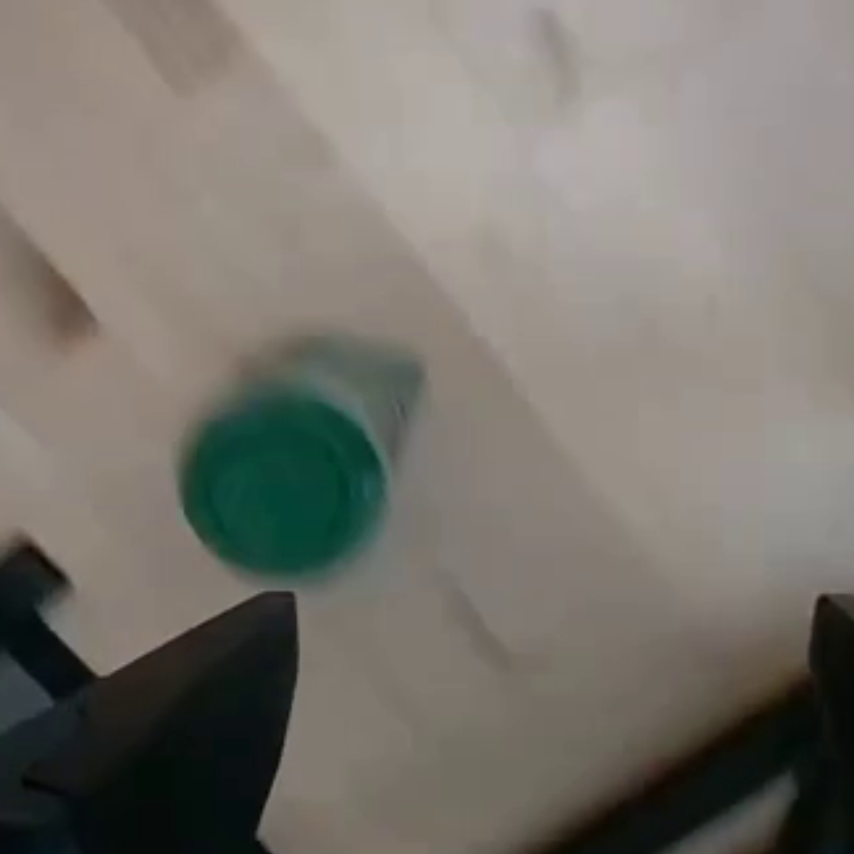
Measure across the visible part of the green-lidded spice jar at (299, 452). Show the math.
Actual size ≈ 4.1 cm
Opposite edges: (202, 422), (391, 480)
Apparent size = √((391 − 202)² + (480 − 422)²) = 198 px
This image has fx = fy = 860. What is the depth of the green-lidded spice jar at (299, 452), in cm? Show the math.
Depth = focal length × actual size ÷ apparent size = 860 × 4.1 ÷ 198 = 17.8 cm
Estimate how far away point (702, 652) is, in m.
0.305
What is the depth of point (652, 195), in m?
0.267
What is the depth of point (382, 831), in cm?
32.5
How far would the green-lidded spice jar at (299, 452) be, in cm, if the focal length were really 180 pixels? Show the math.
Depth = focal length × actual size ÷ apparent size = 180 × 4.1 ÷ 198 = 3.7 cm
